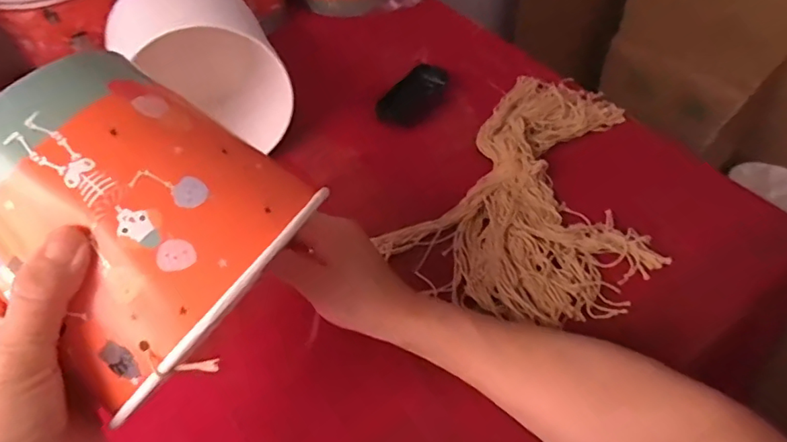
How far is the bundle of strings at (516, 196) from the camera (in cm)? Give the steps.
Opposite edges: (608, 101), (432, 294)
Physical size ≈ 26.0 cm
Size in the image = √((608 - 432)² + (294 - 101)²) = 261 px
Focal length ≈ 520 px
Depth = focal length × physical size / size in the image = 520 × 26.0 / 261 = 51.8 cm
